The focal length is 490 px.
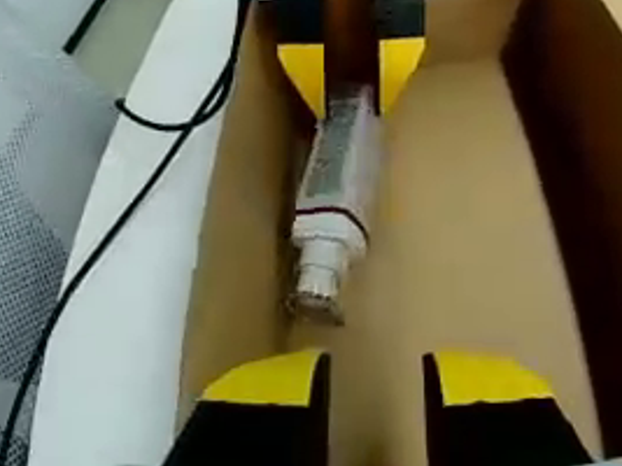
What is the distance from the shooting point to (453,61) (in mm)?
275

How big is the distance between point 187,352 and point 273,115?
12.7cm

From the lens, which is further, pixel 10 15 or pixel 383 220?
pixel 10 15

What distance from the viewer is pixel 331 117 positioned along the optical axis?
8.99 inches

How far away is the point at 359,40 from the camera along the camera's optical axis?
0.248m

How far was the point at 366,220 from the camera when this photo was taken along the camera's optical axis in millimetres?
205

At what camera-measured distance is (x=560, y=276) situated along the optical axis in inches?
7.70

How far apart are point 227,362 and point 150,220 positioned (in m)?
0.144

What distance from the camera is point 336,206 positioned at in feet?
0.651

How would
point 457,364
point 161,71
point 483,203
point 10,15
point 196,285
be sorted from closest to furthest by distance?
point 457,364 → point 196,285 → point 483,203 → point 10,15 → point 161,71

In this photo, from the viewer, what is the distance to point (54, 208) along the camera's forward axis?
0.967 feet

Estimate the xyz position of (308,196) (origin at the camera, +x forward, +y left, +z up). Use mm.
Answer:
(205, 1, 15)

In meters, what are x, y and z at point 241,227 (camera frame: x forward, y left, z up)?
(0.173, 0.025, 0.002)

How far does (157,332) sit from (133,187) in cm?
9.8

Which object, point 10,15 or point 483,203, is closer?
point 483,203

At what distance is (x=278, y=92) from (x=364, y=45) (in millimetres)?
61

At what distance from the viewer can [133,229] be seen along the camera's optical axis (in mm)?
268

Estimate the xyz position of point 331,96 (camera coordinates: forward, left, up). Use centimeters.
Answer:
(23.7, -1.0, 6.7)

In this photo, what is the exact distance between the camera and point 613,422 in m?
0.157

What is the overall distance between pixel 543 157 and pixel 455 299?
90 millimetres

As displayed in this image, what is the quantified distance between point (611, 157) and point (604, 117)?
0.058 feet

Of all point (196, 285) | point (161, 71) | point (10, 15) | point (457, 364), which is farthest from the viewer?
point (161, 71)
